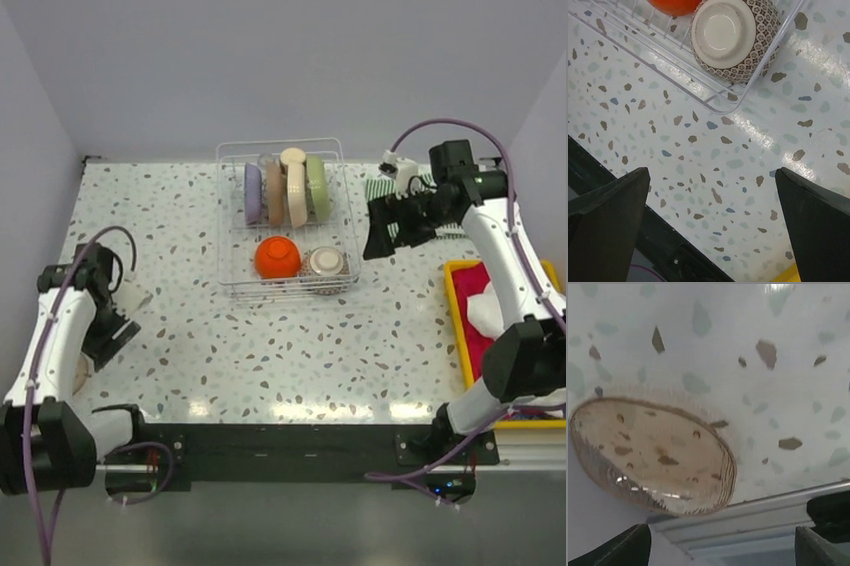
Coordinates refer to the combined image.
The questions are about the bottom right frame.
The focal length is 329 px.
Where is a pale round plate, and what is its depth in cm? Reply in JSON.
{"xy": [652, 456], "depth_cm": 30.3}
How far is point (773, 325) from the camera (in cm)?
19.3
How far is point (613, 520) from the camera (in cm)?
35.0
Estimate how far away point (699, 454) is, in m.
0.289
